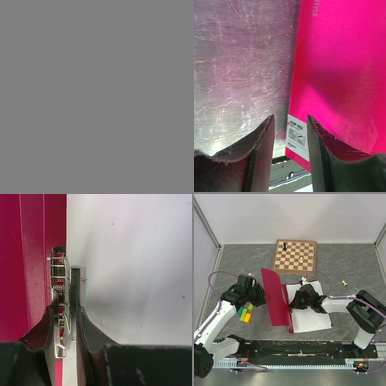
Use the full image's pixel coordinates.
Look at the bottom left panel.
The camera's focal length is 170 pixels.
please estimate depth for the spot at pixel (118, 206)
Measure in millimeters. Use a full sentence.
The spot at pixel (118, 206) has a depth from the camera of 124 mm.

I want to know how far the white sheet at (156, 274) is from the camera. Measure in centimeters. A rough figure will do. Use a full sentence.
The z-distance from the camera to the white sheet at (156, 274) is 12 cm.

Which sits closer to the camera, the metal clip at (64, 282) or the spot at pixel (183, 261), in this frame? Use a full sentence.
Looking at the metal clip at (64, 282) and the spot at pixel (183, 261), what sits nearer the lens is the spot at pixel (183, 261).

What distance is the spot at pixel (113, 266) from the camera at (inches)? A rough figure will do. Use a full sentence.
The camera is separated from the spot at pixel (113, 266) by 5 in.

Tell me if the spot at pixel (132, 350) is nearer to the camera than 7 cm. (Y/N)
Y

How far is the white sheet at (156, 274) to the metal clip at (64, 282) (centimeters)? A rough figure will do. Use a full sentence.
The real-world distance between the white sheet at (156, 274) and the metal clip at (64, 282) is approximately 7 cm.

